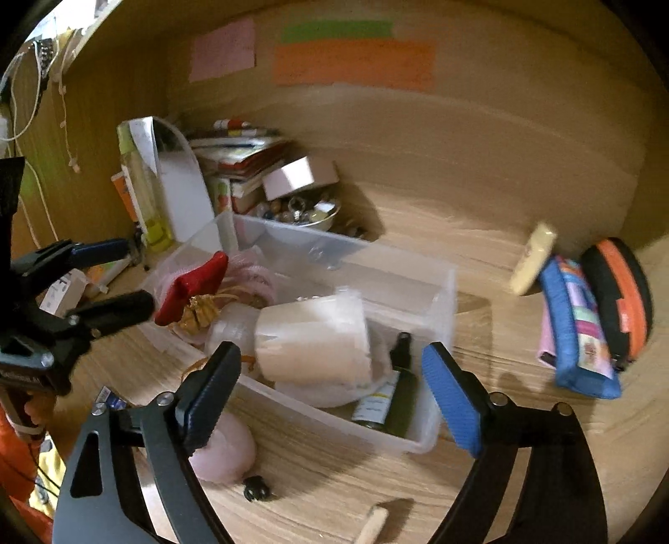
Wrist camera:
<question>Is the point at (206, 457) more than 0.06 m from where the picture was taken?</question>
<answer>Yes</answer>
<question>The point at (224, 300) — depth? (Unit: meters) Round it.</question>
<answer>Somewhere near 0.18 m.</answer>
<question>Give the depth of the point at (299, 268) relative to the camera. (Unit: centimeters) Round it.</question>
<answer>30 cm or so.</answer>
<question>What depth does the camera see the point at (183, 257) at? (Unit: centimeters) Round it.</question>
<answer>23 cm or so.</answer>
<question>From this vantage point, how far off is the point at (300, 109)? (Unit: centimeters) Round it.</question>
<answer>It's about 29 cm away.</answer>
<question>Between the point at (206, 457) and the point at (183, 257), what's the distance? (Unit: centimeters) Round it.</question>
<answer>19 cm</answer>
